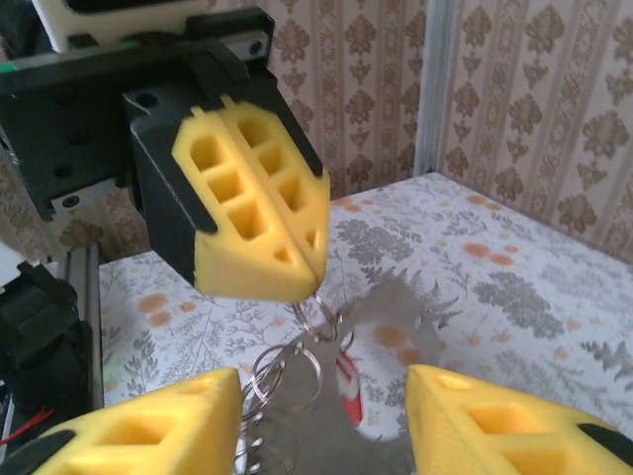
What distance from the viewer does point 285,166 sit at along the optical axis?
0.129 meters

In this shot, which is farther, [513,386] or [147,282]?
[147,282]

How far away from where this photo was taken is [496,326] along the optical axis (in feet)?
1.560

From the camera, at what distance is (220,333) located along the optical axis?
1.599 feet

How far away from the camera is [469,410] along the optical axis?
0.069 meters

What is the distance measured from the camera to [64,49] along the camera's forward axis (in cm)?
12.2

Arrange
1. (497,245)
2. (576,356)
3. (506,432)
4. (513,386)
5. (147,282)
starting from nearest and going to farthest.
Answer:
(506,432), (513,386), (576,356), (147,282), (497,245)

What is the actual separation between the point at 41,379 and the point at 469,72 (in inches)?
33.33

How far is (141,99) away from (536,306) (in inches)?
20.83

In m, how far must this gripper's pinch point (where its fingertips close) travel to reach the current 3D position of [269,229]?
0.048

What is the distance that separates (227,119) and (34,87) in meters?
0.050

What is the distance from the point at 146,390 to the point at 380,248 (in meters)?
0.386

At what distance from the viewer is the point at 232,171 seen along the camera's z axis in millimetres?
116

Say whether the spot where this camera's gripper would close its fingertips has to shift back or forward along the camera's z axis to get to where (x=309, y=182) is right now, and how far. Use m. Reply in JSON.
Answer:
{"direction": "forward", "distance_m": 0.035}

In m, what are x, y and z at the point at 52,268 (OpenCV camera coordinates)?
(-0.435, 0.051, 0.624)

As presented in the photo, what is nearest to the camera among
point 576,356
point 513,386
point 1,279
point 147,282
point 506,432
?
point 506,432

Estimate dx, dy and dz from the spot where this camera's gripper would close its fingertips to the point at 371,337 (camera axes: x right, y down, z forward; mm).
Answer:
(62, 87, 376)

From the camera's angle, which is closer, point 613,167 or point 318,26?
point 613,167

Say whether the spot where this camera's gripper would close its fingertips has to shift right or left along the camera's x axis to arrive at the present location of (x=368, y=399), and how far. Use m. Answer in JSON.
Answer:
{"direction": "right", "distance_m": 0.050}

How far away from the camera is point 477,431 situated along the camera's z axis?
0.061m

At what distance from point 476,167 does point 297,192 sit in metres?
0.793

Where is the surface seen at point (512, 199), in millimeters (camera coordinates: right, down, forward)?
(387, -76, 768)

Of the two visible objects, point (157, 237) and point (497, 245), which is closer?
point (157, 237)

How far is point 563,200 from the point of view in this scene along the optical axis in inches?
26.43

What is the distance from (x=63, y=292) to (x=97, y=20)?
0.332 meters

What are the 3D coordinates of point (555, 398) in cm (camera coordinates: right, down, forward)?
(24.0, 16.4, 38.8)

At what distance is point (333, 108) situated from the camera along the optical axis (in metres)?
0.778
